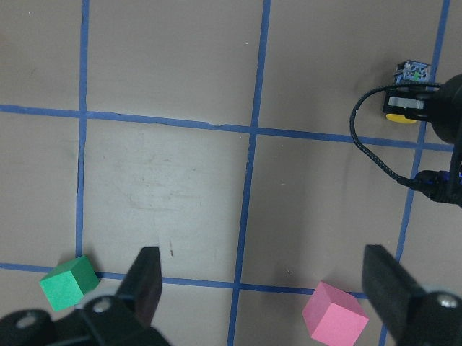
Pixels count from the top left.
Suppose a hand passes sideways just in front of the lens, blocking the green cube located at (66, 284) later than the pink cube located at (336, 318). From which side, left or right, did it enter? right
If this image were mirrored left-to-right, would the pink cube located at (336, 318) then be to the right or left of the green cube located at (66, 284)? left
